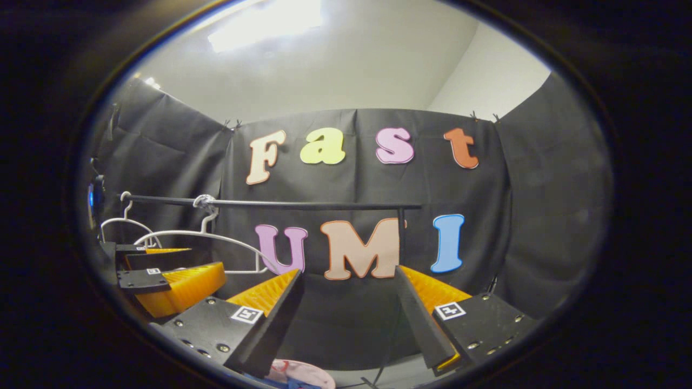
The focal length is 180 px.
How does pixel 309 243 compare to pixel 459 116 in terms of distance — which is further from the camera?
pixel 459 116

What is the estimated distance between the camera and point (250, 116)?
1208mm

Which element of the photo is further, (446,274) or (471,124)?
(471,124)

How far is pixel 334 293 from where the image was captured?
25.63 inches

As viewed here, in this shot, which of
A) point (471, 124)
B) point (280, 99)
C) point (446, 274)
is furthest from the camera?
point (280, 99)

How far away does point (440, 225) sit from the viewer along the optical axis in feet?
2.141

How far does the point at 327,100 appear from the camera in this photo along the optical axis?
134.5 centimetres

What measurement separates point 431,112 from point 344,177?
2.457ft

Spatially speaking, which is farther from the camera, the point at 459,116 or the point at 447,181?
the point at 459,116

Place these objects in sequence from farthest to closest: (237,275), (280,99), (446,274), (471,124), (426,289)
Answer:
(280,99)
(471,124)
(237,275)
(446,274)
(426,289)

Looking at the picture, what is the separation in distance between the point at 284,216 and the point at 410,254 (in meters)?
0.592

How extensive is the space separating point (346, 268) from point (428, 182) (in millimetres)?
566

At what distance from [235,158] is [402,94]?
169.0 cm

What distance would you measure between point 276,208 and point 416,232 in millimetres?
568

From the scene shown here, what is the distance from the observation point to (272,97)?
1273 mm

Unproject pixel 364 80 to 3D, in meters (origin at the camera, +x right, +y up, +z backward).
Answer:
(0.162, 1.257, -1.245)

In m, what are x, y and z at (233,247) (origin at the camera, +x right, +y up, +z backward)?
(-0.610, -0.294, -0.751)

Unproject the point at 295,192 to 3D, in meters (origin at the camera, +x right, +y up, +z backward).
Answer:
(-0.246, 0.037, -0.795)

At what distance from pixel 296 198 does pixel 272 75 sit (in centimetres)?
139.4

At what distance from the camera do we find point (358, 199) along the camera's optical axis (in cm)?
75.2

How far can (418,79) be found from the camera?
1.221 metres

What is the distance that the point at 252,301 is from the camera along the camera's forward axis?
8.3 centimetres

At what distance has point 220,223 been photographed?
80.4 centimetres
